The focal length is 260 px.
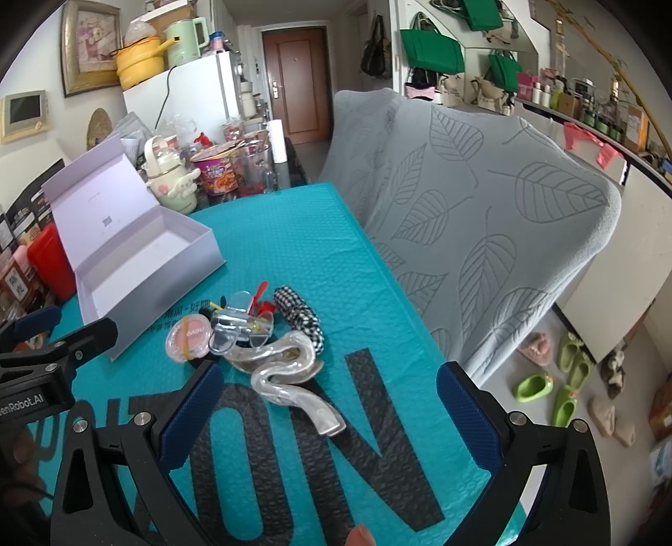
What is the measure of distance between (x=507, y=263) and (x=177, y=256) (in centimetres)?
42.3

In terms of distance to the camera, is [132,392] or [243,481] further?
[132,392]

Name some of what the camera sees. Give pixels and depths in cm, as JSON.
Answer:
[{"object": "round pink blush compact", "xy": [188, 336], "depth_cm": 21.7}, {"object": "wavy pearly hair clip", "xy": [290, 374], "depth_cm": 19.5}, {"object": "checked scrunchie", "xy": [300, 315], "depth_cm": 23.3}]

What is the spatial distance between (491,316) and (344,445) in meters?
0.256

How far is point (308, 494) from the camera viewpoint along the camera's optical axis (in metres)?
0.148

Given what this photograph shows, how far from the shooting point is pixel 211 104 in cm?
79.7

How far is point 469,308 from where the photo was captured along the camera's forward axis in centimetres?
33.5

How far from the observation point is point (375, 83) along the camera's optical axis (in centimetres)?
181.9

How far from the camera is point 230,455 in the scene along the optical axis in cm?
17.2

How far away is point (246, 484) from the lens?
0.154m

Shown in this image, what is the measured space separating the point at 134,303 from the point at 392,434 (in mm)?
311

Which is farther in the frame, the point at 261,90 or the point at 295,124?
the point at 295,124

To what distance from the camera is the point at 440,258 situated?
38.4cm

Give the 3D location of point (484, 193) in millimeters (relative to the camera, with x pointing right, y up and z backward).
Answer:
(226, 136, -312)

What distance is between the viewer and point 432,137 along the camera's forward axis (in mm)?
377

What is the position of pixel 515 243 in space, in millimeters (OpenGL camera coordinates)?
(238, 56, -268)

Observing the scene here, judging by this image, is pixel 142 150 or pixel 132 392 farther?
pixel 142 150

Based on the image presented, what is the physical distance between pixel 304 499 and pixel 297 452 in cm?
4.1
